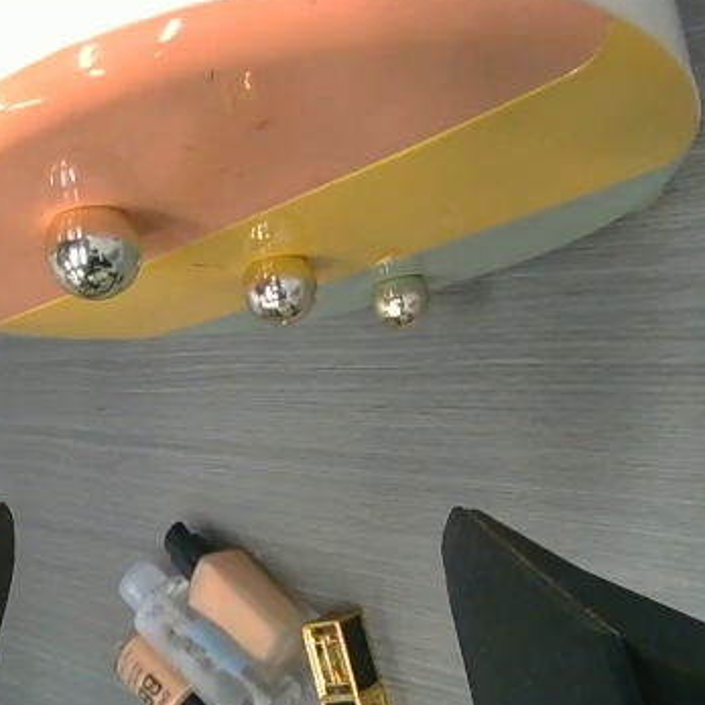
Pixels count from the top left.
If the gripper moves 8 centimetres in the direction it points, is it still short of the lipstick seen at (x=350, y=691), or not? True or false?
false
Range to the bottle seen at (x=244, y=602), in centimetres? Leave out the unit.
40
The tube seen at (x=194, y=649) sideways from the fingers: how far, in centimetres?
left by 2
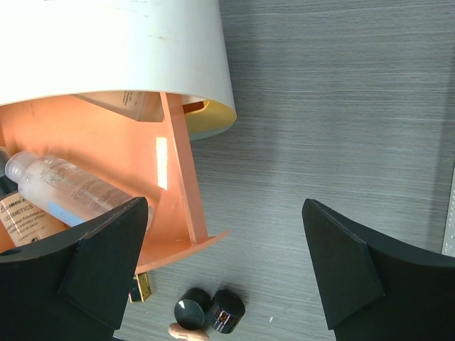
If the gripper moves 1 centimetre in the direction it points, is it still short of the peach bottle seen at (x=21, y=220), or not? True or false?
true
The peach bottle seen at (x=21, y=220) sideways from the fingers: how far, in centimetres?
left by 16
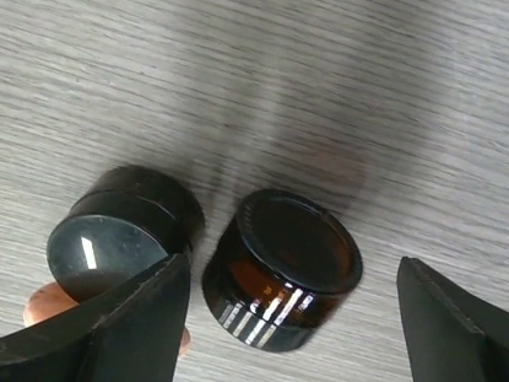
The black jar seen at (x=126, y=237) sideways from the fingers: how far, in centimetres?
left by 5
